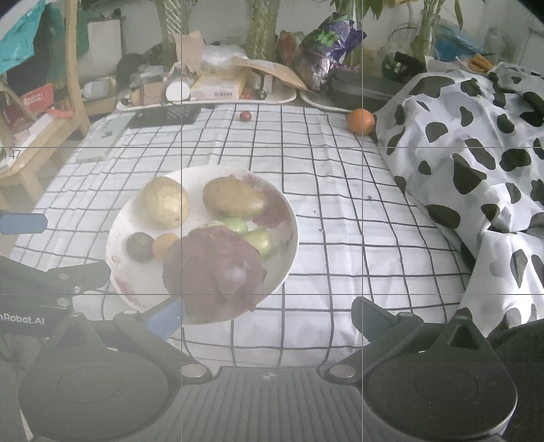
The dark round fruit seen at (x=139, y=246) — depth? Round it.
0.24m
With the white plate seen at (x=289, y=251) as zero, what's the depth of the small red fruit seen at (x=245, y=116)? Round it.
0.19m
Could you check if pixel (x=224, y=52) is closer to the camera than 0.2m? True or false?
false
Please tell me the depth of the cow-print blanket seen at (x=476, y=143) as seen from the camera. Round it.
0.31m
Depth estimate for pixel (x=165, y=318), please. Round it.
0.10m
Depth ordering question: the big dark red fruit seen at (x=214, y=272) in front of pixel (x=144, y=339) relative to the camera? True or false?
false
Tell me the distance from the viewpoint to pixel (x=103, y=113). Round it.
0.77m
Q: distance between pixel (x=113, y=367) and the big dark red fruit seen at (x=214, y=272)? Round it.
0.11m
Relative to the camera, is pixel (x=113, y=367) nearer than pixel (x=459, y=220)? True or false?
true
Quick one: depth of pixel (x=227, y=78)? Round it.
0.49m
